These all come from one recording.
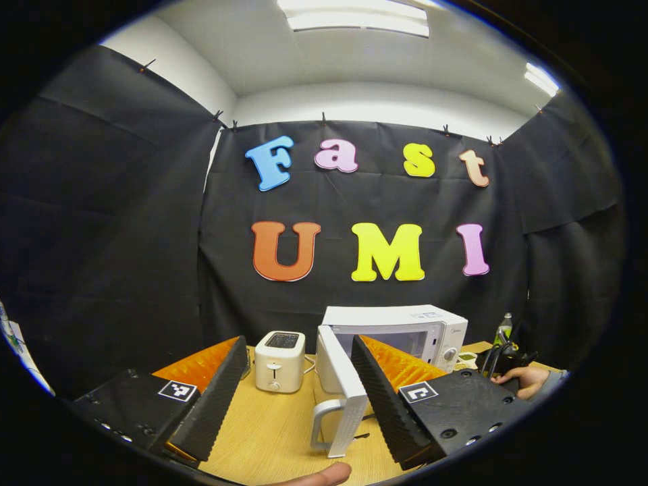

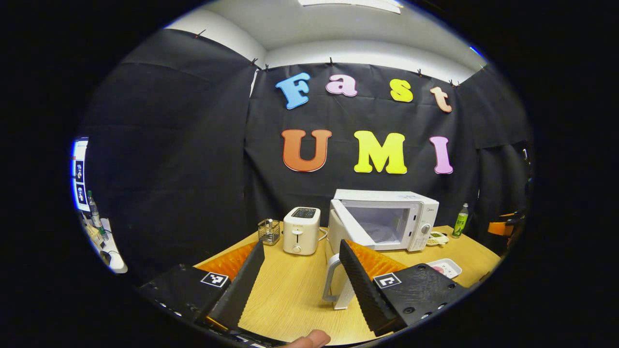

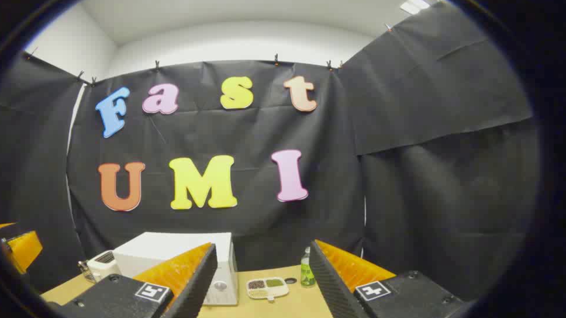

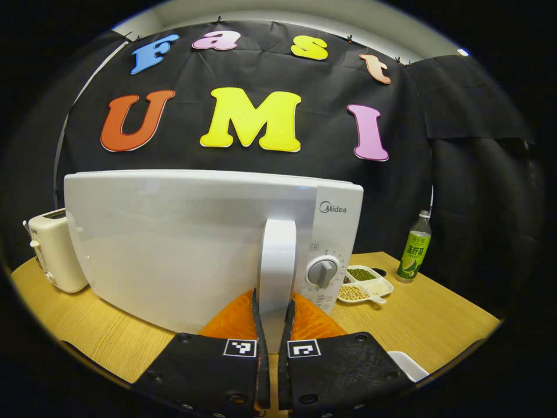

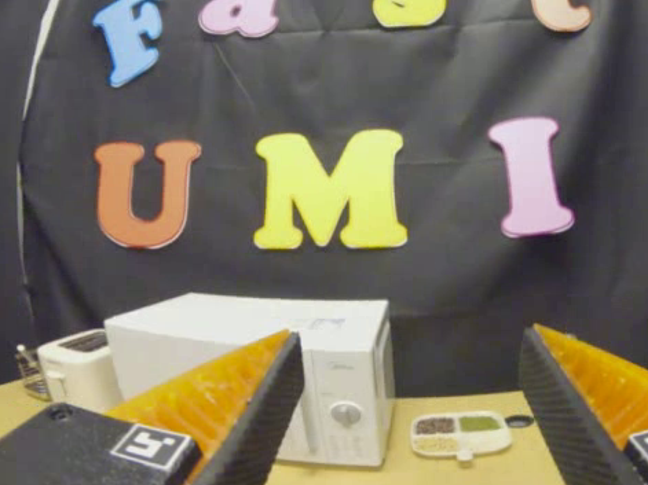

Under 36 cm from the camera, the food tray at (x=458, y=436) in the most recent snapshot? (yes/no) no
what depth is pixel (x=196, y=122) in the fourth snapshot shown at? The estimated depth of pixel (x=196, y=122) in the fourth snapshot shown from the camera is 50.9 cm.
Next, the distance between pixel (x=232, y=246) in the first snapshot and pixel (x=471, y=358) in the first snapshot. Measured in 3D, the distance from pixel (x=232, y=246) in the first snapshot to pixel (x=471, y=358) in the first snapshot is 108.5 cm.
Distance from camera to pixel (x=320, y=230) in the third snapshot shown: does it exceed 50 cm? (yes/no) yes
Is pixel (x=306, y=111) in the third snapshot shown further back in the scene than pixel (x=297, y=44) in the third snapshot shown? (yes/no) no
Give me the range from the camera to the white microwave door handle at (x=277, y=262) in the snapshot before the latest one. From the lens, the white microwave door handle at (x=277, y=262) in the snapshot before the latest one is about 10.0 cm away.
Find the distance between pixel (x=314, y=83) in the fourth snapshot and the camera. The scene depth at pixel (x=314, y=83) in the fourth snapshot is 55.6 cm.
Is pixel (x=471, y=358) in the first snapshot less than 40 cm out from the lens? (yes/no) no
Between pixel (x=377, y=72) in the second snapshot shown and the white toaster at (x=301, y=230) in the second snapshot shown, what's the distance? The 3D distance between pixel (x=377, y=72) in the second snapshot shown and the white toaster at (x=301, y=230) in the second snapshot shown comes to 122.9 cm.
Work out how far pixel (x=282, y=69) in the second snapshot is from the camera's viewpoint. The camera sees pixel (x=282, y=69) in the second snapshot at a depth of 92.5 cm.
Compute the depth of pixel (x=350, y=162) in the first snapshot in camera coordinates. By my estimate, pixel (x=350, y=162) in the first snapshot is 99.1 cm from the camera.
